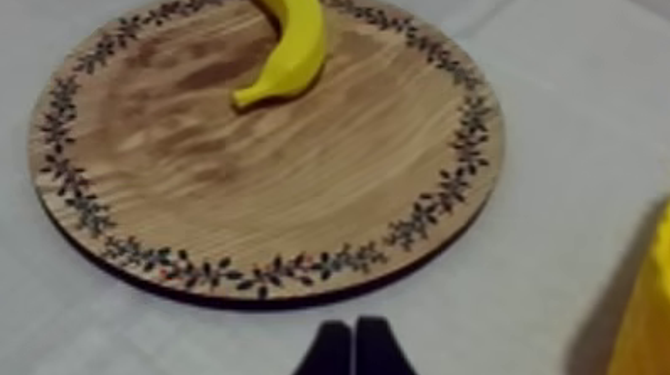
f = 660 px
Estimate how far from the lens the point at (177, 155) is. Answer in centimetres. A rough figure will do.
Close to 39 cm.
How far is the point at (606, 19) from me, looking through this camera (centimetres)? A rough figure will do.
It's roughly 55 cm from the lens.
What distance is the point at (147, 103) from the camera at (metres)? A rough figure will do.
Its depth is about 0.42 m.
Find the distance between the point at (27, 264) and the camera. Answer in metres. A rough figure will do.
I'd say 0.32 m.
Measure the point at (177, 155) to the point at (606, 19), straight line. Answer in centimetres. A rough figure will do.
Around 40 cm.
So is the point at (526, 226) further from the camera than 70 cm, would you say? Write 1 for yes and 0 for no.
0
